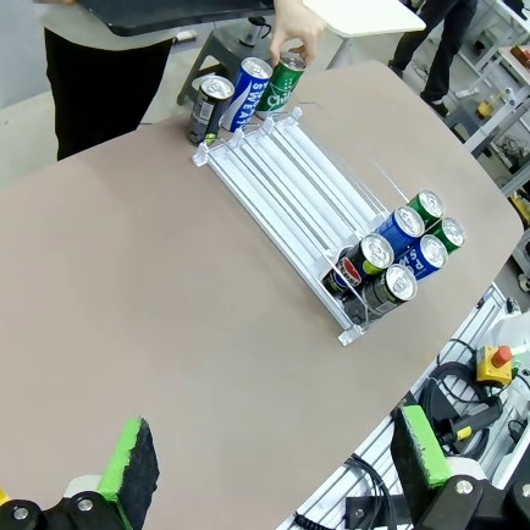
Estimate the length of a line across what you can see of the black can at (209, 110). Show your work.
Actual size ≈ 4.6 cm
Opposite edges: (194, 105), (222, 116)
Size in the image = sqrt((222 - 194)^2 + (116 - 105)^2) = 30 px
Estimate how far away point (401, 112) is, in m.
0.951
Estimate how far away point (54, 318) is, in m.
0.527
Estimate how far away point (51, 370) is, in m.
0.502
